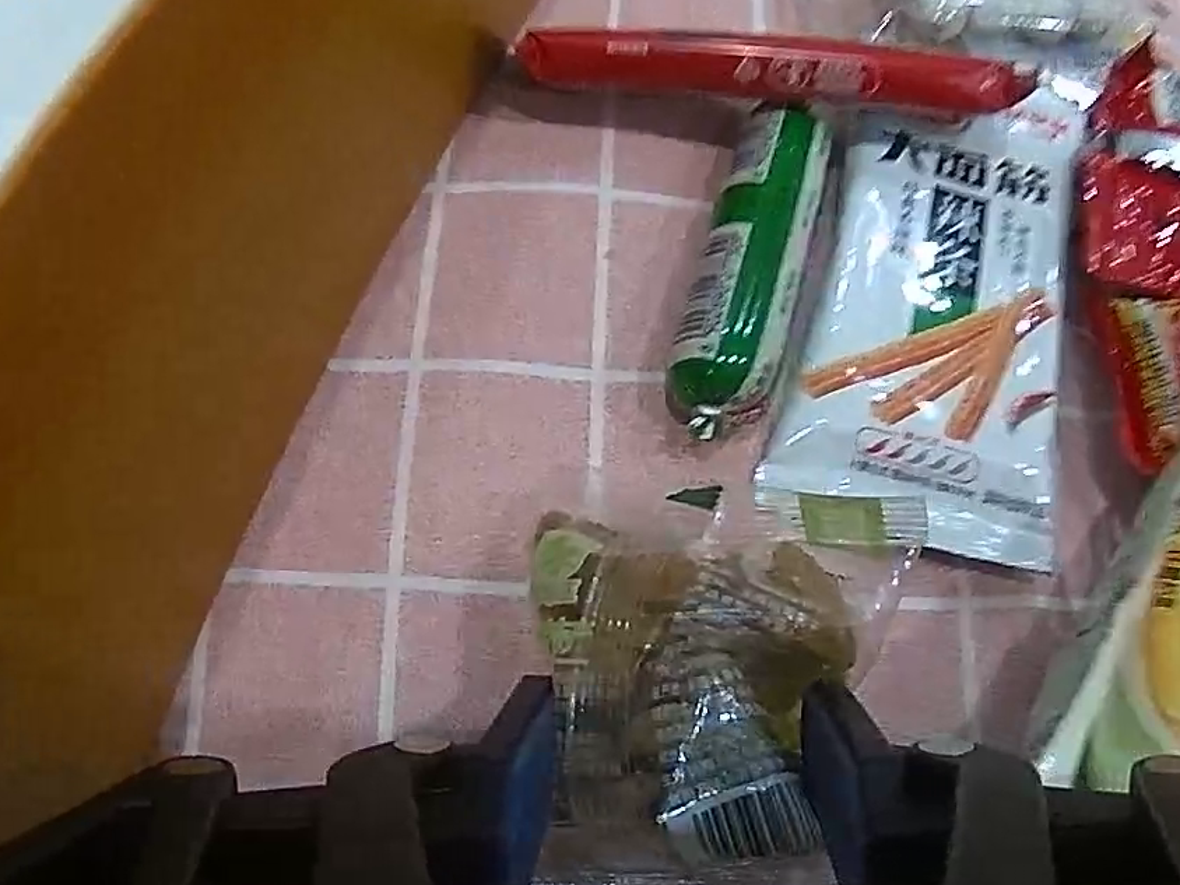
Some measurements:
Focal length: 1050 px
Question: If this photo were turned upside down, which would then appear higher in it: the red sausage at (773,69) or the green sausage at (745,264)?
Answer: the green sausage

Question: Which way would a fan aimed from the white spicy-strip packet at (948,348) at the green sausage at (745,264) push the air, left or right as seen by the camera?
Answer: left

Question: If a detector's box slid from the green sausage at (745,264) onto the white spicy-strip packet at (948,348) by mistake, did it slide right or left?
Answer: right

